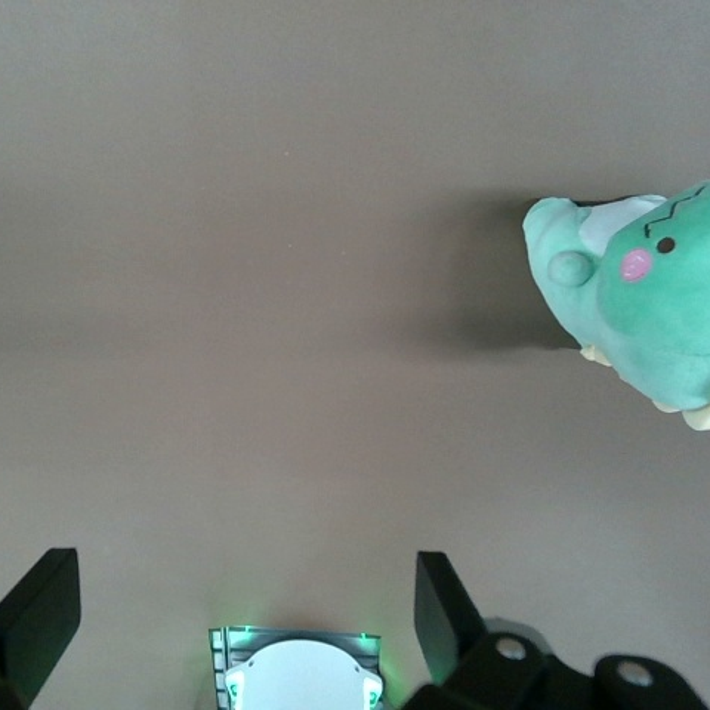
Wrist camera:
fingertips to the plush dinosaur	right: 0.200 meters, up: 0.085 meters and forward: 0.142 meters
